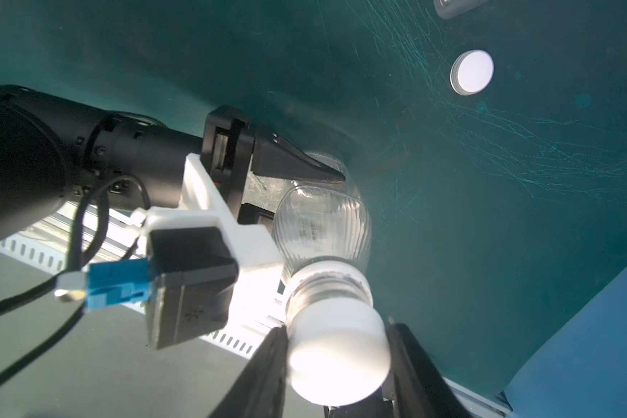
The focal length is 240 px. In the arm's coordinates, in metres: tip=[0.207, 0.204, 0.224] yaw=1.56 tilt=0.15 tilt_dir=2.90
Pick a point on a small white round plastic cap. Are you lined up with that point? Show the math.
Small white round plastic cap: at (338, 360)
Where the gripper would land: (331, 188)
Offset right in the picture ≈ -0.003 m
Offset up in the picture ≈ 0.004 m
Picture right, in the arm's axes = (cos(yaw), sin(yaw)) = (cos(1.56), sin(1.56)) = (0.011, 1.000)
Picture up, in the arm's axes = (-sin(yaw), cos(yaw)) = (-1.000, 0.011)
Move = offset right × picture right + offset up × picture up = -0.003 × (0.011, 1.000) + 0.004 × (-1.000, 0.011) = (-0.004, -0.003) m
New position = tip + move = (0.207, 0.204) + (-0.004, -0.003) = (0.203, 0.201) m
Distance to move = √((-0.004)² + (-0.003)²) = 0.005 m
Lined up (within 0.02 m)? 0.005 < 0.02, so yes
